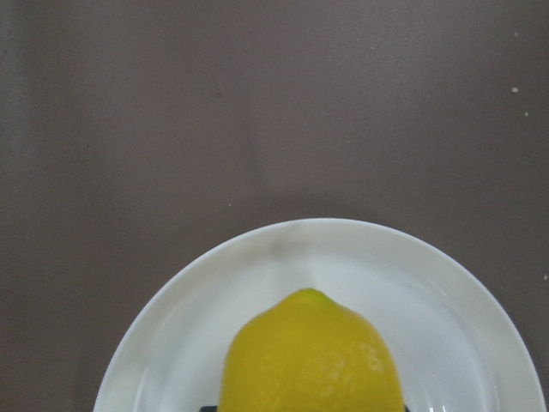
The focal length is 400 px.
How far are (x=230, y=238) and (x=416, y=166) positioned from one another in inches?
3.71

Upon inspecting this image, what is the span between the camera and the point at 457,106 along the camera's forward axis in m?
0.195

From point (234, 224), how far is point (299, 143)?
0.048 metres

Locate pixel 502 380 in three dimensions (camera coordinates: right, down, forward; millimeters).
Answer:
(99, 75, 173)

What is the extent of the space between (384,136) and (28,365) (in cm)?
18.9

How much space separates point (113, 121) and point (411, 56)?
0.476 feet

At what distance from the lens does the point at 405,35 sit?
196 mm

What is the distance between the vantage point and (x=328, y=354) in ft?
0.392

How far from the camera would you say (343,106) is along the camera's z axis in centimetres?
19.0

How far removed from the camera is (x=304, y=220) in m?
0.171

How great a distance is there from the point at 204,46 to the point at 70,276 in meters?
0.120

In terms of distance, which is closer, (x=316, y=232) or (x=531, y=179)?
(x=316, y=232)

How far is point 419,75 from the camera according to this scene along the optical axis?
7.67 inches

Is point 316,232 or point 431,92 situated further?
point 431,92

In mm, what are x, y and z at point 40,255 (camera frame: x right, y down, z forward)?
(-102, 21, 174)

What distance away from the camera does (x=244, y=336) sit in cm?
13.4

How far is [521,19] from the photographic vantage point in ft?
0.664

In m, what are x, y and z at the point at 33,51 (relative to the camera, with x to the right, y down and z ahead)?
(-0.110, -0.071, 0.181)

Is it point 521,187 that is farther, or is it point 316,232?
point 521,187

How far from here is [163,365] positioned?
0.550 feet

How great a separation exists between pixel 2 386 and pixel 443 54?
0.252 meters
